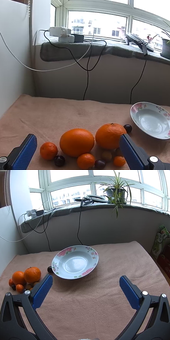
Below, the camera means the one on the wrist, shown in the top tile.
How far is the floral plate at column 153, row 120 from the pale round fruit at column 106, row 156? 23.7 cm
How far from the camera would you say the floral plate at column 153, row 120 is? 35.1 cm
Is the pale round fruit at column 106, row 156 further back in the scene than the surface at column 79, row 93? No
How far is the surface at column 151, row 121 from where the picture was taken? 34.8 cm
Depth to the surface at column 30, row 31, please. 46.5 cm
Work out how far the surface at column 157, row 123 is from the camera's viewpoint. 33.7 cm
